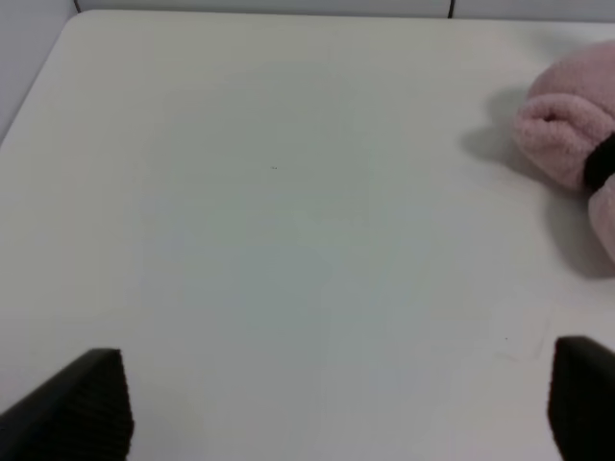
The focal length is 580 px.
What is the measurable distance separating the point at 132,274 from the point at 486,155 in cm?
31.9

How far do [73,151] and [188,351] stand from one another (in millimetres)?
228

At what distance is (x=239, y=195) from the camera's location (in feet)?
1.593

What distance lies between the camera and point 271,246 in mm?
453

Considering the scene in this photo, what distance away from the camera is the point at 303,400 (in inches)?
14.83

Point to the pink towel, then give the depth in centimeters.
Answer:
(571, 153), 45.3 centimeters

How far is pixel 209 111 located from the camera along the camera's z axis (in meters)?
0.551

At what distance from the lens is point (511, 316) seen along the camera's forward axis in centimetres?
42.0

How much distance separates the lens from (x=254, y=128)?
0.538 metres

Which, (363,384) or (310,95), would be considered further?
(310,95)

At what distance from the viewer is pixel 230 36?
0.628 meters

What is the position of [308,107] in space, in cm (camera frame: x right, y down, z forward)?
(-0.4, -12.2, 55.9)

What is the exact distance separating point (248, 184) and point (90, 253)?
13.6cm

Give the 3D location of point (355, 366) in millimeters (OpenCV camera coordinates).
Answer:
(28, 89, 392)

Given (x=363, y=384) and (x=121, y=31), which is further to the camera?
(x=121, y=31)

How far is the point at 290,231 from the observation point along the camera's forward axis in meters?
0.463

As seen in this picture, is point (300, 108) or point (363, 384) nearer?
point (363, 384)

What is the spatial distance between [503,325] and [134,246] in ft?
0.917
